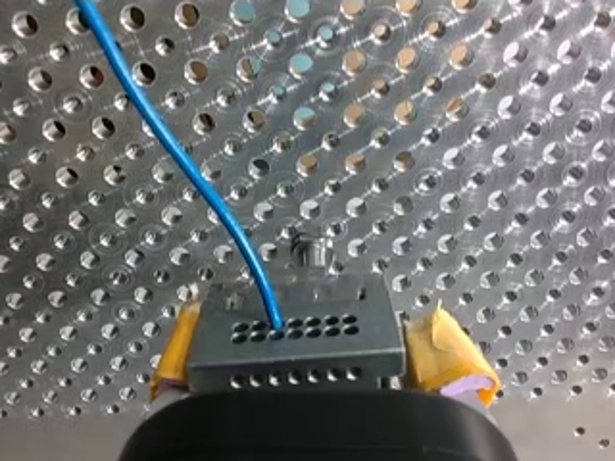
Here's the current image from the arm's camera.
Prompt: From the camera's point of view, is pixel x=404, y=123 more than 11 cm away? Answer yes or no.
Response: yes

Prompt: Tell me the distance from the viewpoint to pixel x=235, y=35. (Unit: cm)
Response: 22 cm

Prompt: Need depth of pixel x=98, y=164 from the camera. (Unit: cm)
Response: 24 cm

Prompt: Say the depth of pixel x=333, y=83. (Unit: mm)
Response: 225 mm

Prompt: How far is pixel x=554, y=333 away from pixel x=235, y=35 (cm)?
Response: 20 cm

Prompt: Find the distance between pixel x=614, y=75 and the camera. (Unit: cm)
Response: 22 cm

